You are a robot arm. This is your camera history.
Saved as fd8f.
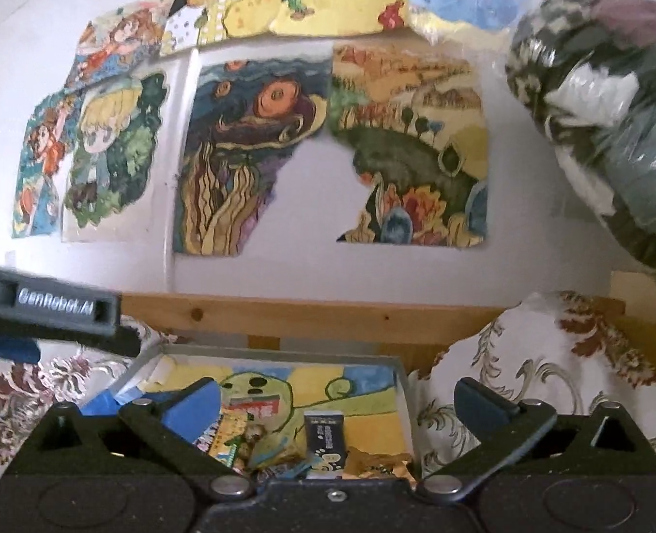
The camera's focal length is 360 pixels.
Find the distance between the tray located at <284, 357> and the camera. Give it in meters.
Looks like 0.492 meters.

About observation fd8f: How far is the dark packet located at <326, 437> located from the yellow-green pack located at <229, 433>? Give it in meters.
Best guess: 0.096 meters.

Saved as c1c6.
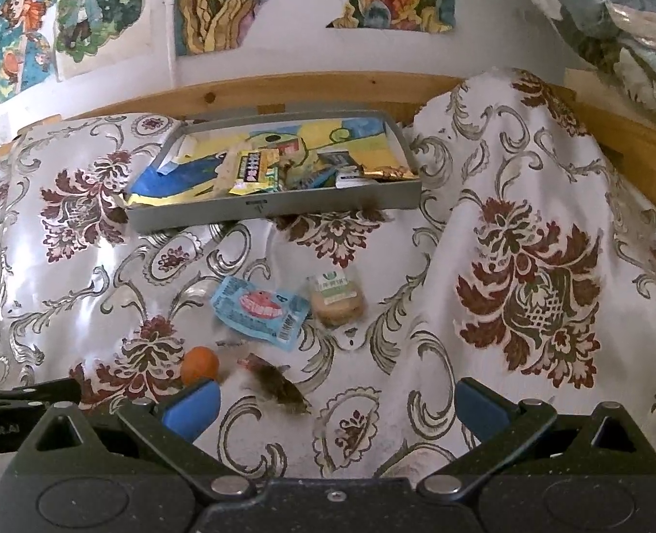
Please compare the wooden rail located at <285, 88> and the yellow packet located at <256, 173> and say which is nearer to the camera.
I'd say the yellow packet.

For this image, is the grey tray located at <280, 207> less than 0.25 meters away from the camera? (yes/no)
No.

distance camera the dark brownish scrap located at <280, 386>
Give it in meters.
Close to 0.259 meters.

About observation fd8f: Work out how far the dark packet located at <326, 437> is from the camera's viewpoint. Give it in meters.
Roughly 0.330 meters.

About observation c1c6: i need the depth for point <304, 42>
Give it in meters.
Around 0.583 meters.

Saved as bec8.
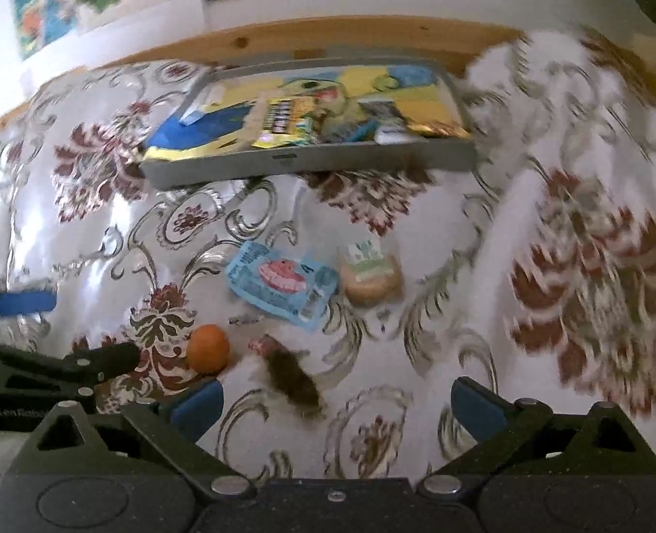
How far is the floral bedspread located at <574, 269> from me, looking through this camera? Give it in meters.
Roughly 0.221 meters.

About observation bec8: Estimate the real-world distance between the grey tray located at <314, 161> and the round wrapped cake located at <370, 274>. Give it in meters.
It comes to 0.131 meters.

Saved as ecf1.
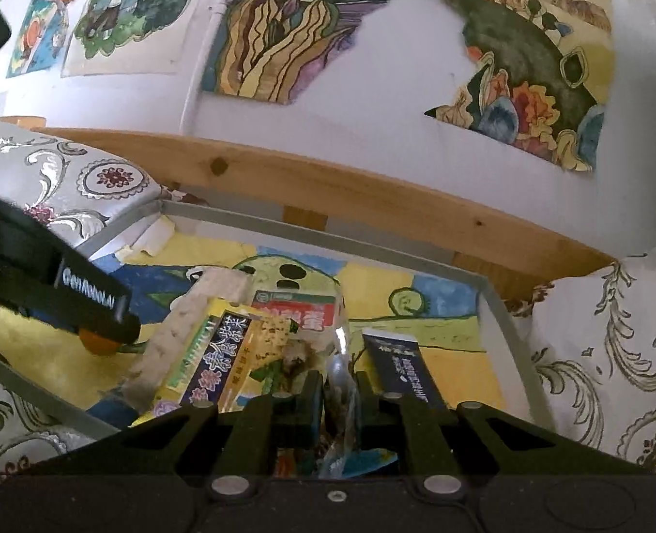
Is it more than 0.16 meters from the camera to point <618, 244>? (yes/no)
Yes.

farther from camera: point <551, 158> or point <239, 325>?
Point <551, 158>, I'd say.

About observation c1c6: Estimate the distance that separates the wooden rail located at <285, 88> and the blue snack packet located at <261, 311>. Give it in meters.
Roughly 0.424 meters in a straight line.

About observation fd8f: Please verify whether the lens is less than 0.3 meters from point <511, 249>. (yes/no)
No.

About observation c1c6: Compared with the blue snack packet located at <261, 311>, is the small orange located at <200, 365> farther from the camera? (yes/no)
No.

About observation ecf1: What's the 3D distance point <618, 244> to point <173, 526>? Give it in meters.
About 0.562 meters, straight-line.

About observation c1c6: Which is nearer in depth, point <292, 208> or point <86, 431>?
Point <86, 431>, by the look of it.

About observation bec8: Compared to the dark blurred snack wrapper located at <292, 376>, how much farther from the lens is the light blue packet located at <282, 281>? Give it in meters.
The gap is 0.068 meters.

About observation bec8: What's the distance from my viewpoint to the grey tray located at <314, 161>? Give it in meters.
About 0.339 meters from the camera.

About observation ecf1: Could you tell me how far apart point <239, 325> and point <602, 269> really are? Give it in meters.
approx 0.319 meters

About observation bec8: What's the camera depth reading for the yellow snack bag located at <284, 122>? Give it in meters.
Approximately 0.351 meters.

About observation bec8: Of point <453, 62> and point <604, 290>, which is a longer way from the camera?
point <453, 62>

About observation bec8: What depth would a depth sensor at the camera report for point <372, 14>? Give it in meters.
Around 0.500 meters.

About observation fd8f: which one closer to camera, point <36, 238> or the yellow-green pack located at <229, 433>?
The yellow-green pack located at <229, 433> is closer.

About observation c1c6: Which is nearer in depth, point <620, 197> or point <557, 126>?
Point <620, 197> is in front.

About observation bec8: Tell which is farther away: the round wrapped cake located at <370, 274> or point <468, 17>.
I think point <468, 17>.

